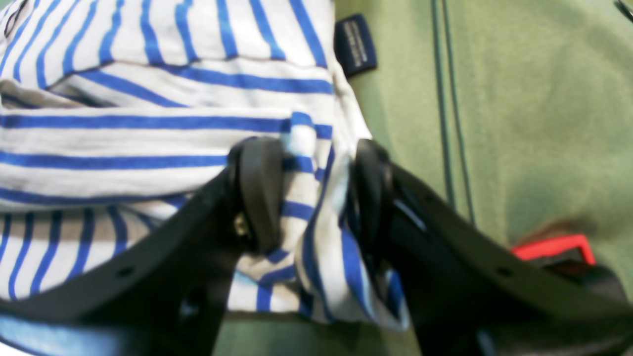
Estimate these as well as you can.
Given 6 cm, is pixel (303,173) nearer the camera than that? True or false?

false

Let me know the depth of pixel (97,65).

11.2 cm

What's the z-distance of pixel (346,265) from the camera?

9.0 cm

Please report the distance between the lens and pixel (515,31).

13.2 cm

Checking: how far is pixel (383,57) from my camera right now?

13.5 cm

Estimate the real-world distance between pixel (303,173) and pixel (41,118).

11.1 cm

